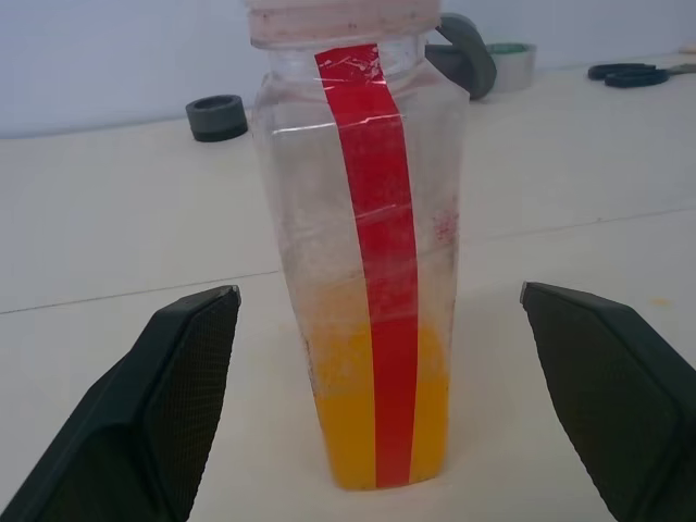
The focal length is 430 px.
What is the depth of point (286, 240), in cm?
10.0
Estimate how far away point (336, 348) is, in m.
0.113
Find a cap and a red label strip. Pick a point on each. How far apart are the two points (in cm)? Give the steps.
Cap: pixel (215, 116), depth ≈ 46.1 cm
Red label strip: pixel (361, 102), depth ≈ 8.8 cm
Offset in the image plane ≈ 19.3 cm
Depth offset = 46.1 − 8.8 = 37.3 cm
Total distance = √(offset in the image plane² + depth offset²) = √(19.3² + 37.3²) = 42.0 cm
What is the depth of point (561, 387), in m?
0.086
